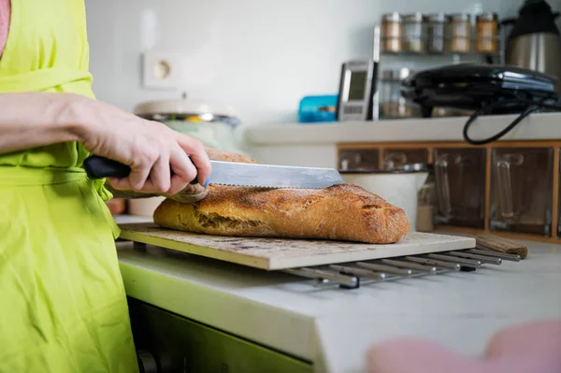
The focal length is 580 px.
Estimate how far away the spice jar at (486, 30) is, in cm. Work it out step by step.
Edge pixels: (487, 12), (486, 53)
Physical size ≈ 14.9 cm
Size in pixels = √((487 - 486)² + (53 - 12)²) = 41 px
Depth = focal length · physical size / size in pixels = 580 · 14.9 / 41 = 210.8 cm
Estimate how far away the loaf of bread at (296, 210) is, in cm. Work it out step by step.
Edge pixels: (159, 204), (407, 217)
Physical size ≈ 30.7 cm
Size in pixels = √((407 - 159)² + (217 - 204)²) = 248 px
Depth = focal length · physical size / size in pixels = 580 · 30.7 / 248 = 71.8 cm
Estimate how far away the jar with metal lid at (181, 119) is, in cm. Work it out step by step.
Edge pixels: (137, 104), (242, 150)
Physical size ≈ 28.5 cm
Size in pixels = √((242 - 137)² + (150 - 104)²) = 115 px
Depth = focal length · physical size / size in pixels = 580 · 28.5 / 115 = 143.7 cm
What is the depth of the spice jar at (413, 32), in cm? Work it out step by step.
Edge pixels: (413, 13), (413, 53)
Physical size ≈ 14.3 cm
Size in pixels = 53 - 13 = 40 px
Depth = focal length · physical size / size in pixels = 580 · 14.3 / 40 = 207.3 cm
